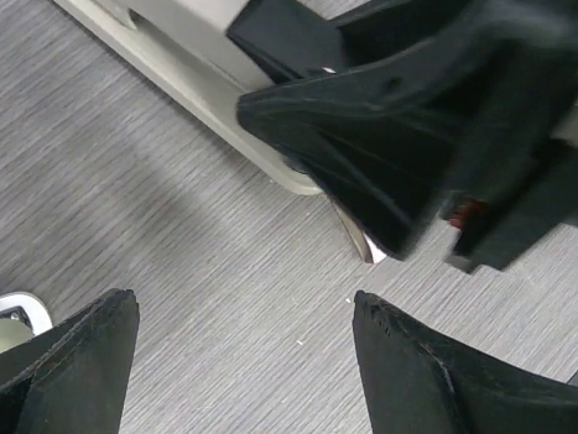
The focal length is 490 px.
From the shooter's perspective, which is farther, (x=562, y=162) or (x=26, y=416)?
(x=562, y=162)

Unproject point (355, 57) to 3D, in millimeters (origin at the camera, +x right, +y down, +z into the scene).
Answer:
(22, -54, 169)

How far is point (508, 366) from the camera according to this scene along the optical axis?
0.09m

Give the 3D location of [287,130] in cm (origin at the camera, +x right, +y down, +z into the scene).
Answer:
(-0.1, -2.8, 16.0)

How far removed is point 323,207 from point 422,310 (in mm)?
91

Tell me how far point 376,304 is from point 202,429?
15.1 centimetres

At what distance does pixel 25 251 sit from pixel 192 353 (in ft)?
0.29

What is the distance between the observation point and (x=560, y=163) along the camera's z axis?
9.3 cm

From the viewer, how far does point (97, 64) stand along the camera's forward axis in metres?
0.20

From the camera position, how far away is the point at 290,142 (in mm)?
166

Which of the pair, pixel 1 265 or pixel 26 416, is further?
pixel 1 265

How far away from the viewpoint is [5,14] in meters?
0.18

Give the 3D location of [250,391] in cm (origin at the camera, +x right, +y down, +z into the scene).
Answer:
(-2.0, 8.9, 24.3)

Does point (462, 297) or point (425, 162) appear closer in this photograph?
point (425, 162)

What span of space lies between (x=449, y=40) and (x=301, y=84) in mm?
59

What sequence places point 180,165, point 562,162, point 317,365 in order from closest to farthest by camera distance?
point 562,162 < point 180,165 < point 317,365

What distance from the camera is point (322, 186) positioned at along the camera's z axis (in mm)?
172

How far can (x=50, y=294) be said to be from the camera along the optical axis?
0.20m

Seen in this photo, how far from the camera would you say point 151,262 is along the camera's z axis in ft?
0.71

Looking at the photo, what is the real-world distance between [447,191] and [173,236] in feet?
0.45

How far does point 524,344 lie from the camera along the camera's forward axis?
0.33m

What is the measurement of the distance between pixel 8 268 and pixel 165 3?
0.12m

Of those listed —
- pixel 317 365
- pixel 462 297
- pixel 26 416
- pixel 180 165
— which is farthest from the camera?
pixel 462 297
